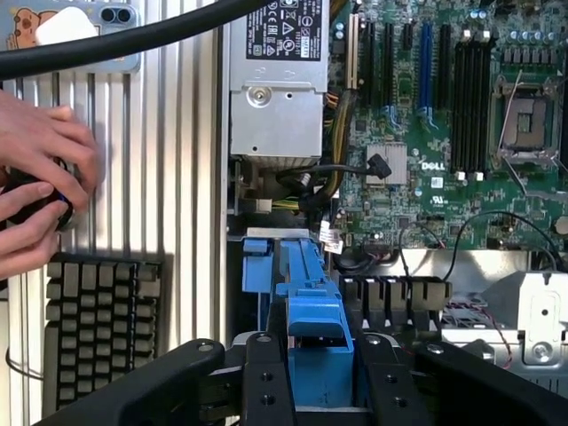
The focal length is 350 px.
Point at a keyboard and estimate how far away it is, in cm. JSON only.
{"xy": [101, 311], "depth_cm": 37.6}
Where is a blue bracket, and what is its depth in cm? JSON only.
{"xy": [320, 367], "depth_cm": 10.9}
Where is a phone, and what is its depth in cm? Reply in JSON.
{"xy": [22, 17], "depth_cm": 38.4}
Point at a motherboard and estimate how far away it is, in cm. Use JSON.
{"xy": [460, 79], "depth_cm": 38.1}
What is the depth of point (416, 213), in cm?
39.4
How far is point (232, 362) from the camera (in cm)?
10.3
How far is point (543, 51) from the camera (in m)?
0.382
